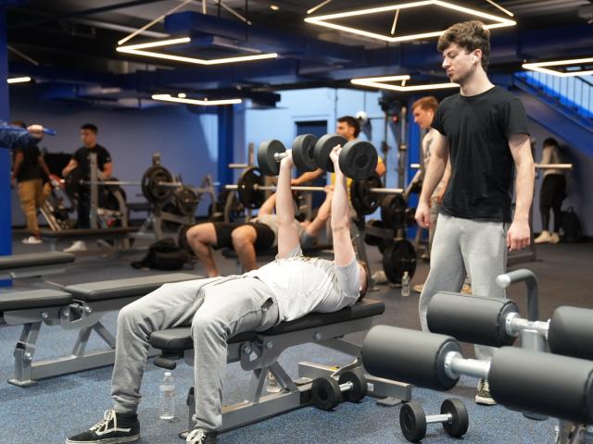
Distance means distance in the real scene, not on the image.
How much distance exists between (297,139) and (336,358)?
1307 millimetres

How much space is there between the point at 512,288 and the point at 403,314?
5.42 feet

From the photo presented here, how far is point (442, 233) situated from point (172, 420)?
129 centimetres

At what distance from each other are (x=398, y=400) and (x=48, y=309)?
154cm

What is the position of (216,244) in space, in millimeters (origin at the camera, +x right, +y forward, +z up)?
(-565, 5199, -160)

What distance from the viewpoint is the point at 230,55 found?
9.40 m

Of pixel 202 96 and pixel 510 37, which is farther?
pixel 202 96

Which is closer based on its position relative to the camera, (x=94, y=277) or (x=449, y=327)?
(x=449, y=327)

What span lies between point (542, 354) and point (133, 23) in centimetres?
919

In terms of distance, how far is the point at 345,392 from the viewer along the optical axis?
302cm

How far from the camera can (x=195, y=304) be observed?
2.71 meters

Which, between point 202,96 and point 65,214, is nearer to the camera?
point 65,214

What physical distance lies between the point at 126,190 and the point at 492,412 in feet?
36.8

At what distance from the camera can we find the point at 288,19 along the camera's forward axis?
9391 mm

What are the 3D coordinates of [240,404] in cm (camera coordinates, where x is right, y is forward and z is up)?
(-21, 272, -68)

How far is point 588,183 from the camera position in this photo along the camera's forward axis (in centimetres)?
1076

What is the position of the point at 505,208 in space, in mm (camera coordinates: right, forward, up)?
(820, 2891, 53)

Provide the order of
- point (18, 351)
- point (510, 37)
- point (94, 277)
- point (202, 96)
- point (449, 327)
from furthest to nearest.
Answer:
point (202, 96)
point (510, 37)
point (94, 277)
point (18, 351)
point (449, 327)

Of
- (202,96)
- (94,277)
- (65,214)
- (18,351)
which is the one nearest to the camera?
(18,351)

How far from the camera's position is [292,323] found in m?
2.73

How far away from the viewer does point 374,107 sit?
12938mm

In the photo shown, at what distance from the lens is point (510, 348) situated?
119 cm

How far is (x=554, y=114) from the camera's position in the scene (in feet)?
32.3
